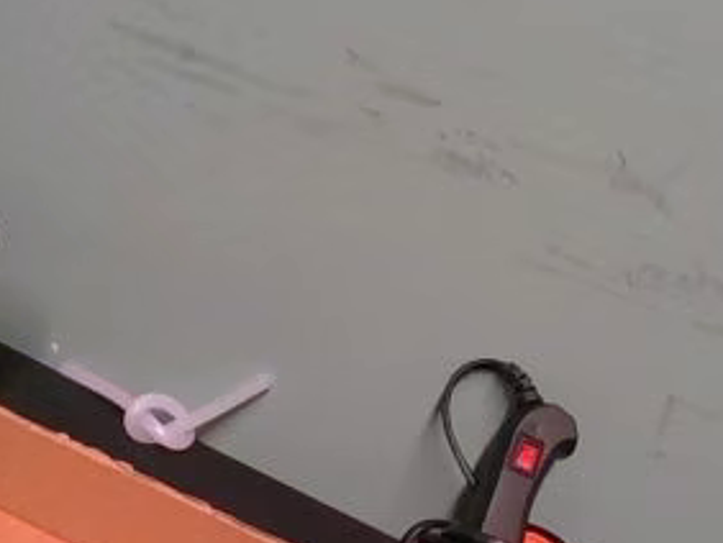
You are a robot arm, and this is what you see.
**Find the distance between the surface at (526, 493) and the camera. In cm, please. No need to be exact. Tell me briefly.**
Looks like 36 cm.

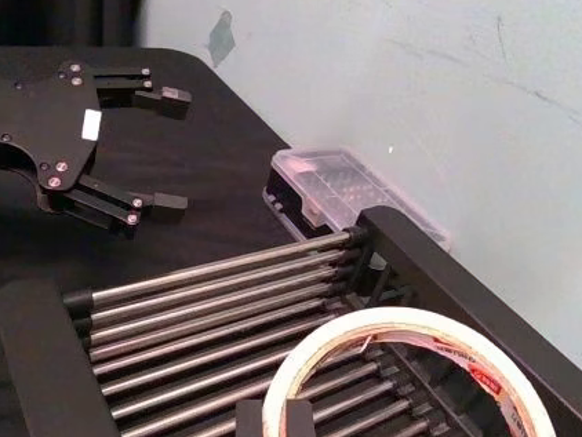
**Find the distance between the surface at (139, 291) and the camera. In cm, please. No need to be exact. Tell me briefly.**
Looks like 29 cm.

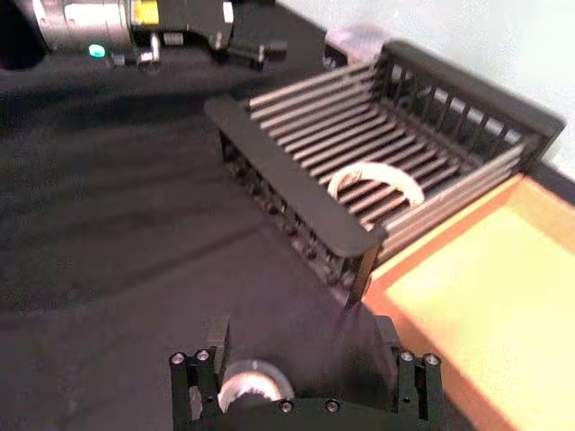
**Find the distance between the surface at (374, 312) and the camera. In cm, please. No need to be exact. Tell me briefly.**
Looks like 29 cm.

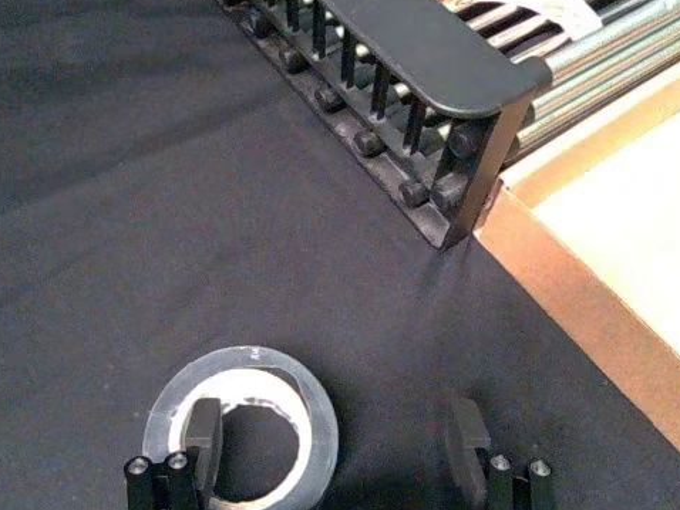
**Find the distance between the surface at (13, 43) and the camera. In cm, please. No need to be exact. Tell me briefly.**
Looks like 29 cm.

